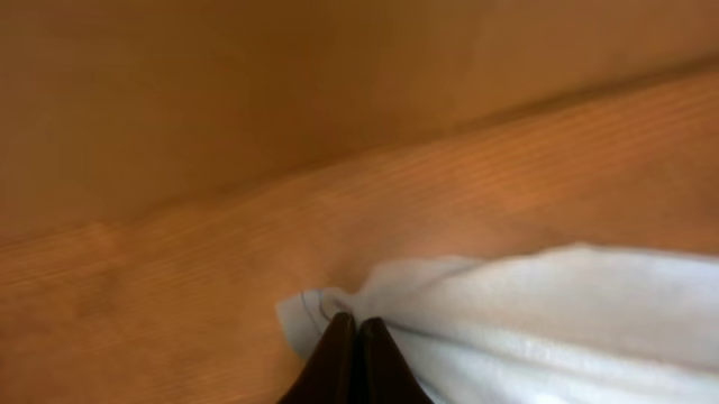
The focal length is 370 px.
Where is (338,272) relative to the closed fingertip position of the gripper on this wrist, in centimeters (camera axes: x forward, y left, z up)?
(18.6, 1.6, -2.0)

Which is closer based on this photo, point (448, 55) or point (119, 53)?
point (119, 53)

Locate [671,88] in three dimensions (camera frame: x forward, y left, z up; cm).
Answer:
(31.5, -27.1, 10.1)

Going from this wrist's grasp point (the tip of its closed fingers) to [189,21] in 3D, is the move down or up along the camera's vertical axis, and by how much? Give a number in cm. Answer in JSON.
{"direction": "up", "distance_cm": 10.7}

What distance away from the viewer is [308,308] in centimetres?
27.3

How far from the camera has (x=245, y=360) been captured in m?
0.26

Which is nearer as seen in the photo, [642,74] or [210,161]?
[210,161]

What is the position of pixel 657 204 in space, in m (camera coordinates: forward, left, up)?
(0.279, -0.230, -0.001)

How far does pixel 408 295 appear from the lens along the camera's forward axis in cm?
27.9

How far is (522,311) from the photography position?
275 mm

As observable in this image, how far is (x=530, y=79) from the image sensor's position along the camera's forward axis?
0.26 meters

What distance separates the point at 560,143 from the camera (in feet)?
1.00

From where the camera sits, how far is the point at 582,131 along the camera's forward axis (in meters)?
0.31

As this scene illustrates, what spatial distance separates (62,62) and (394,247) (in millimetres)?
222

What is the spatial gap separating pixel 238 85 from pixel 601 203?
10.87 inches

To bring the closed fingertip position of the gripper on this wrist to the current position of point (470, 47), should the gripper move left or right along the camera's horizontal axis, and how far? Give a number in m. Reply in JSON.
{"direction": "right", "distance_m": 0.063}

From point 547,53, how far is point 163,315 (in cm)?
33.1

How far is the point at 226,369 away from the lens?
0.26 meters

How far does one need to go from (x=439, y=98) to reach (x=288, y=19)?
0.12 m

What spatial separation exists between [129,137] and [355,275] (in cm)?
17.4

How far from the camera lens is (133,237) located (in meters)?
0.31

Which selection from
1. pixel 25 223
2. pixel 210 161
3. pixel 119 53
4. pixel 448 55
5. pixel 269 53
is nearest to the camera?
pixel 119 53

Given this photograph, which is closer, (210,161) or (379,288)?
(210,161)

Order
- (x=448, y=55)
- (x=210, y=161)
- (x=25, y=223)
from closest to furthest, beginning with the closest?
(x=448, y=55) → (x=210, y=161) → (x=25, y=223)

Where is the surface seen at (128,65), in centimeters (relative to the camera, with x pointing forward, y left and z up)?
(15.9, 10.2, 6.0)

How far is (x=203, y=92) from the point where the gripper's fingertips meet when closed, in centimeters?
15.1

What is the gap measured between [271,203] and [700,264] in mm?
327
